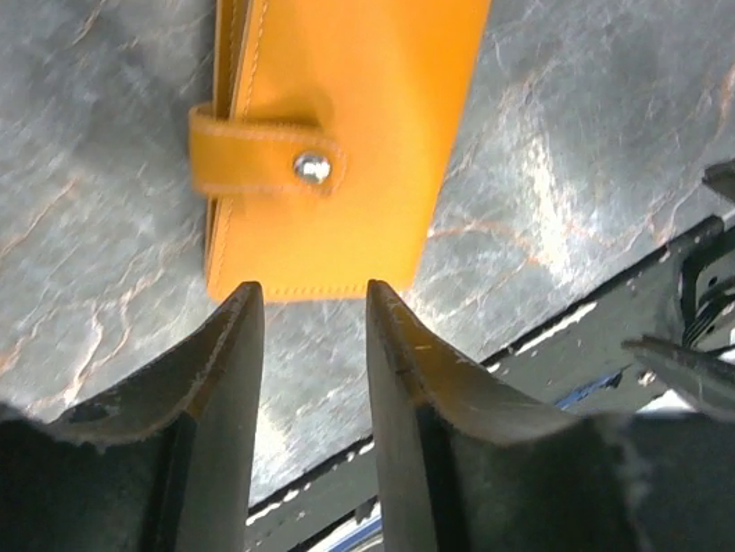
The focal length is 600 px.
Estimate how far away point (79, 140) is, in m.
0.160
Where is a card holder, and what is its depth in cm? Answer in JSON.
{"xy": [348, 25], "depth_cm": 15.1}
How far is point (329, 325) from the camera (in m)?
0.228
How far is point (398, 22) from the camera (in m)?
0.156
